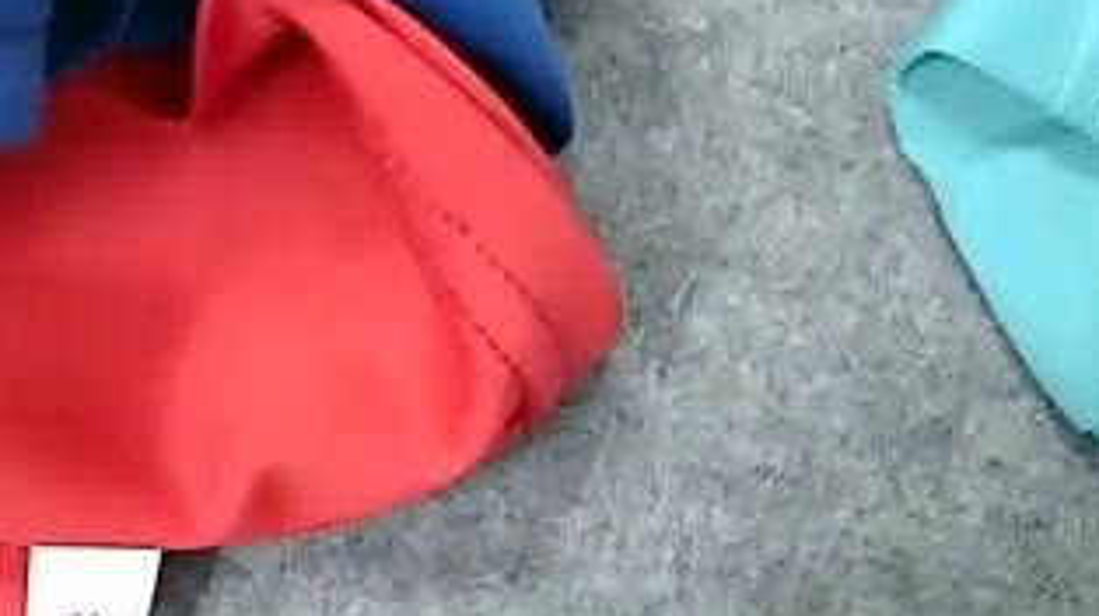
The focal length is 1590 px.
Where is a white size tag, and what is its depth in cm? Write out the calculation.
Location: (85, 600)
Edges: (26, 600), (152, 600)
Span in the image = 152 - 26 = 126 px
Physical span ~ 1.5 cm
Distance from the camera = focal length * physical span / span in the image = 1590 * 1.5 / 126 = 18.9 cm
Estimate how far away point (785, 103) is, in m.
0.221
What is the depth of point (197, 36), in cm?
17.9
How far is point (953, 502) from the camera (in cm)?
22.1
